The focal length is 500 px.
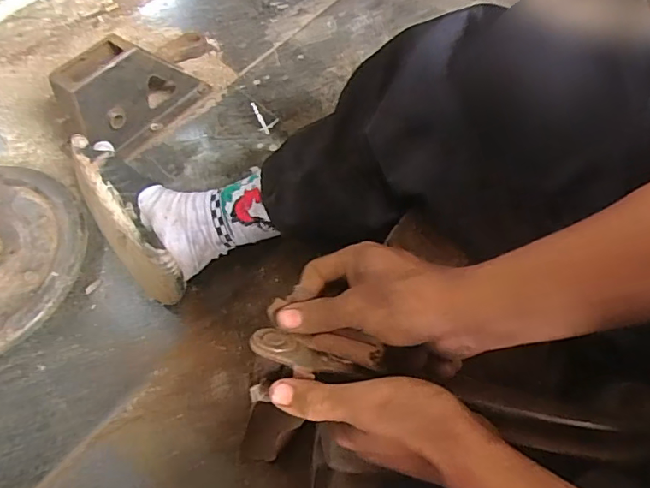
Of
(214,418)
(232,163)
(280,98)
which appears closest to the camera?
(214,418)

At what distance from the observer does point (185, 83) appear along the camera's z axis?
2.672ft

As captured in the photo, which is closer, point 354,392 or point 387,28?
point 354,392

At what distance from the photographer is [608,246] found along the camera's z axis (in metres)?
0.285

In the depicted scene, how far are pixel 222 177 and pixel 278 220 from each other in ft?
0.669

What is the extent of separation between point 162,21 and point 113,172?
1.396 feet

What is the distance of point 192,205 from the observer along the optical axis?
0.634 metres

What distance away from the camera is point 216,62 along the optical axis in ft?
2.880

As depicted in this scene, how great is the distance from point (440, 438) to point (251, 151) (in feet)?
1.866

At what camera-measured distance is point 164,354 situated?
0.610 metres

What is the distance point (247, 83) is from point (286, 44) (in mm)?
113

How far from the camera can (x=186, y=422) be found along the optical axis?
22.36 inches

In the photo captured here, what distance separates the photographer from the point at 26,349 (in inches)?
23.98

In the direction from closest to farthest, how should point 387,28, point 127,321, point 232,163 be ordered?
1. point 127,321
2. point 232,163
3. point 387,28

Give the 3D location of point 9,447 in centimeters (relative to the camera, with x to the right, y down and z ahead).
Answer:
(-34.2, 22.1, 54.7)

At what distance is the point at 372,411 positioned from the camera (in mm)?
295

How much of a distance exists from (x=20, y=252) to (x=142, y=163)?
20.7cm

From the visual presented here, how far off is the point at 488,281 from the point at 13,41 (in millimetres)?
949

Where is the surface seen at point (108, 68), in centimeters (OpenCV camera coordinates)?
(-29.6, -24.0, 68.7)

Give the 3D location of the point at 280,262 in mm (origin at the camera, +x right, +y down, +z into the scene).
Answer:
(-59, 24, 666)

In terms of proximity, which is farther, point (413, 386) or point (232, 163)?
point (232, 163)

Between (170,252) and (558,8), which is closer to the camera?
(170,252)

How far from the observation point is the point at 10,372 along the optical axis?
1.953 ft
